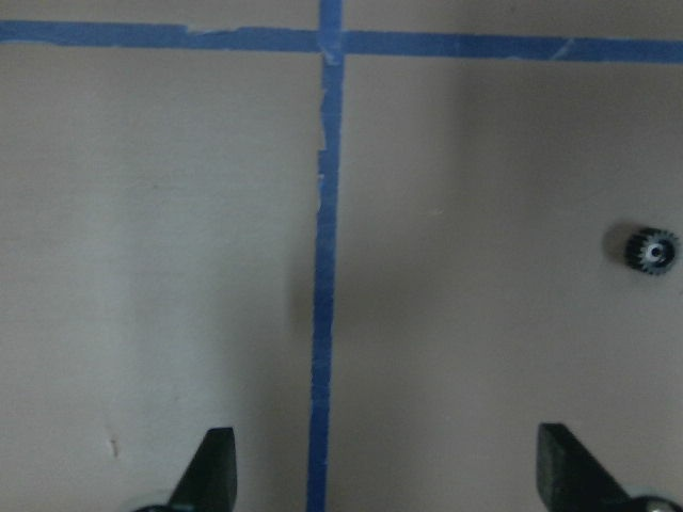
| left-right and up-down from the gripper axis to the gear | 5 in to the right, then 2 in up |
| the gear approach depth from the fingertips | 3 in |
